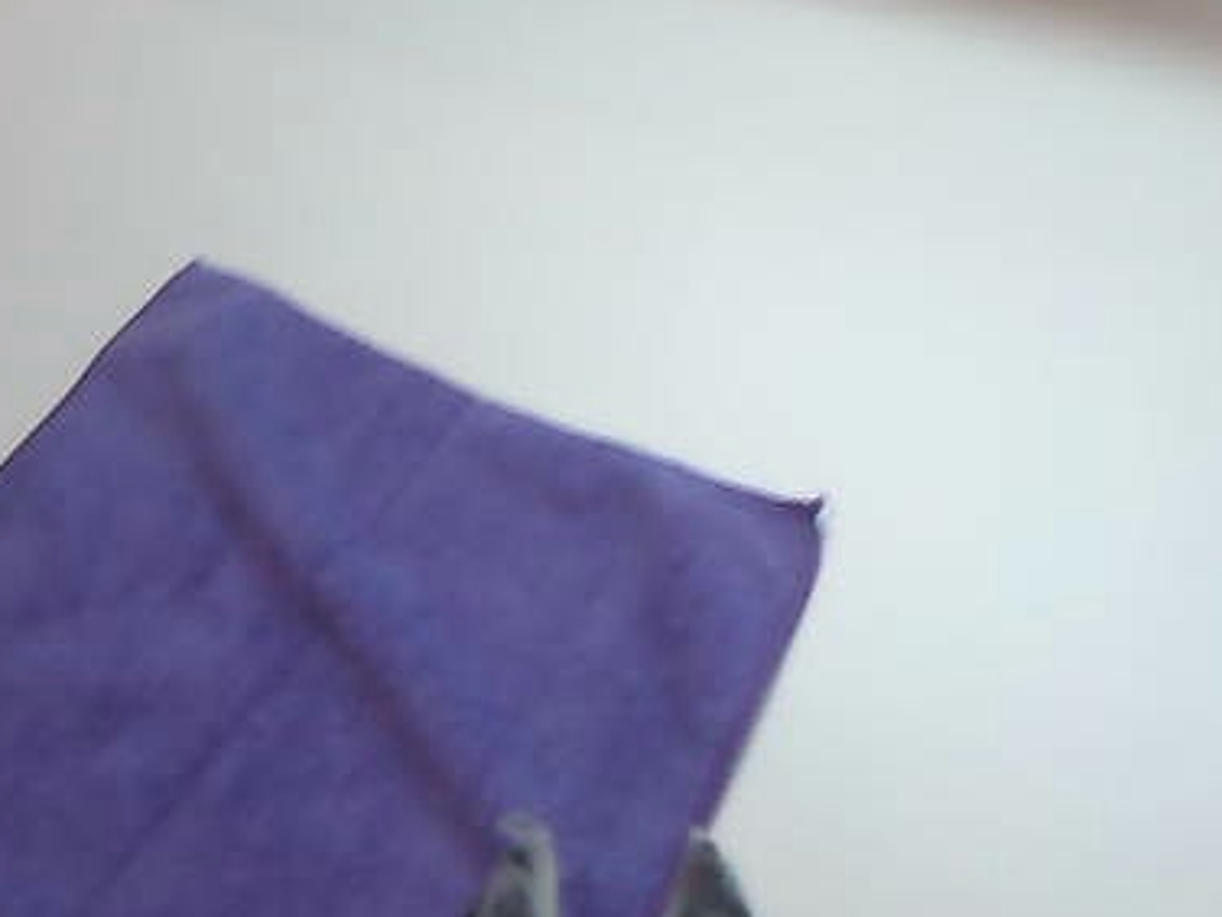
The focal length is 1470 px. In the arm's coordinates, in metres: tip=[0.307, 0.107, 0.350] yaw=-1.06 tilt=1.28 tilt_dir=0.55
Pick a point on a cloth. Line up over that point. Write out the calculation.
Cloth: pixel (255, 603)
Spot straight below the gripper: below the image
Error right in the image ≈ -0.206 m
Error up in the image ≈ 0.204 m
Image right, in the arm's axes = (cos(yaw), sin(yaw)) = (cos(-1.06), sin(-1.06)) = (0.489, -0.872)
Image up, in the arm's axes = (-sin(yaw), cos(yaw)) = (0.872, 0.489)
Move = error right · image right + error up · image up = -0.206 · (0.489, -0.872) + 0.204 · (0.872, 0.489) = (0.077, 0.279) m
Target = tip + move = (0.307, 0.107) + (0.077, 0.279) = (0.384, 0.386) m
Length of the move = √(0.077² + 0.279²) = 0.289 m
Lined up already (within 0.02 m)? 0.289 ≥ 0.02, so no
